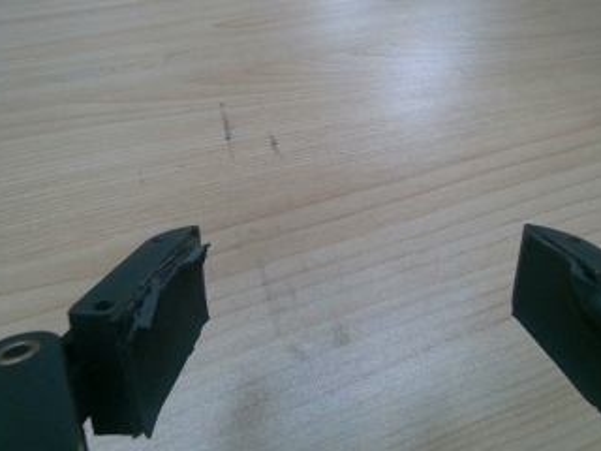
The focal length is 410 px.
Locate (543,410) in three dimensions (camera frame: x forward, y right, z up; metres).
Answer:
(0.127, 0.078, -0.060)

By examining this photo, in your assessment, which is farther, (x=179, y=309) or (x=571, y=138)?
(x=571, y=138)

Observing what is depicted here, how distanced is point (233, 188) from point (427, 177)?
0.088 m

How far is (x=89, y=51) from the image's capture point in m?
0.248

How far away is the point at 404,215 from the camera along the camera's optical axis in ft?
0.568

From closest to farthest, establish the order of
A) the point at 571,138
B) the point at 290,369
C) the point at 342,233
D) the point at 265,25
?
the point at 290,369
the point at 342,233
the point at 571,138
the point at 265,25

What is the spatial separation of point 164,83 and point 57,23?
104 mm

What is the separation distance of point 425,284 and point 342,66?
14.4 cm

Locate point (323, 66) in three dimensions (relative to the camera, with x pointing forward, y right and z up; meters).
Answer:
(0.237, 0.014, 0.093)

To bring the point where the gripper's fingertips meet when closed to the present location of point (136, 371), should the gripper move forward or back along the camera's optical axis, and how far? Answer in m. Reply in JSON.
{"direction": "back", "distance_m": 0.043}

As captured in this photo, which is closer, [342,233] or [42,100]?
[342,233]

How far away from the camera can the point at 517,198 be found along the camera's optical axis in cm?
17.7

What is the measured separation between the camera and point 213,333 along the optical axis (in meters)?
0.144

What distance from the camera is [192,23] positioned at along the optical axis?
265 mm

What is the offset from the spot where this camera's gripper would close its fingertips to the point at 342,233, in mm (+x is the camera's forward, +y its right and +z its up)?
(56, 3, 3)

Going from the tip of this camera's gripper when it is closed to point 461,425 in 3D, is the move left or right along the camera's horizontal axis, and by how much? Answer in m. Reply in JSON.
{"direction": "right", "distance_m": 0.035}

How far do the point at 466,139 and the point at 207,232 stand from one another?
133mm

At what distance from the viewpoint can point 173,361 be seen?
82 mm

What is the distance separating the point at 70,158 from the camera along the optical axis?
197 millimetres

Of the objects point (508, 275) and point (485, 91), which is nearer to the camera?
point (508, 275)

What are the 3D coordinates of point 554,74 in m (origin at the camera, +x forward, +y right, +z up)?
(0.229, 0.149, 0.088)

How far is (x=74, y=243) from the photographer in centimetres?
16.8

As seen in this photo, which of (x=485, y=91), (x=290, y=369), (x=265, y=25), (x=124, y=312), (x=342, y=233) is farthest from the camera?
(x=265, y=25)

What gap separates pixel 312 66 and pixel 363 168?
84 mm

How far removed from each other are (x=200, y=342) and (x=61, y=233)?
0.262 feet

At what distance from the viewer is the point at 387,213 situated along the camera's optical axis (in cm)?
17.4

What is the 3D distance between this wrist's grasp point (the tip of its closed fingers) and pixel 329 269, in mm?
48
